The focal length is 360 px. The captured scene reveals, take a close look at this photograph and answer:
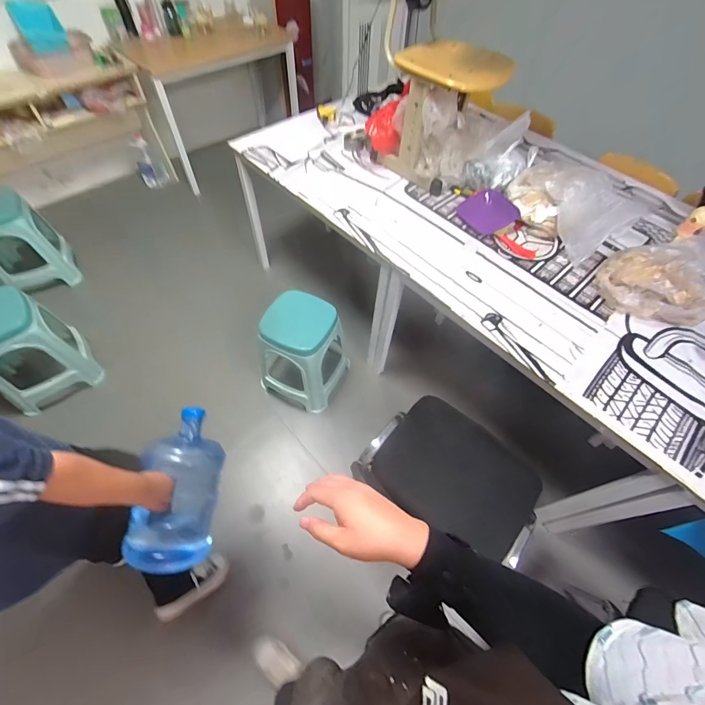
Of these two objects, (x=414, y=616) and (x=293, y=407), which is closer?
(x=414, y=616)

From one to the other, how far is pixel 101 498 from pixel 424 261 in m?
1.146

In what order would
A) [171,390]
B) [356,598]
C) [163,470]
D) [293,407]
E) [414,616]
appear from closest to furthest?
[414,616] < [163,470] < [356,598] < [293,407] < [171,390]

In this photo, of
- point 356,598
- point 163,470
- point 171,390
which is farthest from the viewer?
point 171,390

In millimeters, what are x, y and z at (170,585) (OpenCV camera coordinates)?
(-618, 790, 1214)

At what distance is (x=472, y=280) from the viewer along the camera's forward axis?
1.252 meters

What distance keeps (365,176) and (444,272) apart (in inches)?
25.77

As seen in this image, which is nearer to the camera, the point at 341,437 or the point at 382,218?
the point at 382,218

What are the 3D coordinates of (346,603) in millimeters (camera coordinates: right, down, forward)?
(-24, 986, 1406)

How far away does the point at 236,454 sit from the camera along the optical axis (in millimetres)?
1619

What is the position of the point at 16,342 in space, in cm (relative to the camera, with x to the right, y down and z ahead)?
(-141.6, -4.3, 150.4)

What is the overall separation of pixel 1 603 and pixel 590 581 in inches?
74.30

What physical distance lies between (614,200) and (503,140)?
501 mm

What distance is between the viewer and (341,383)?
1.884 metres

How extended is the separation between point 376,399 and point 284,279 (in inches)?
39.79

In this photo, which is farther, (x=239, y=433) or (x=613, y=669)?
(x=239, y=433)

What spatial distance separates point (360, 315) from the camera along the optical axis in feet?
7.440

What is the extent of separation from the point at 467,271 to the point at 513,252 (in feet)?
0.838

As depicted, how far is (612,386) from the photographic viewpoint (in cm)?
105.5

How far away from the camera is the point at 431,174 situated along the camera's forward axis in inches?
58.34

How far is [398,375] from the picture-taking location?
6.078ft

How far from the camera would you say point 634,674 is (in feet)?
0.956

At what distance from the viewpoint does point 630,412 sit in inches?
39.97
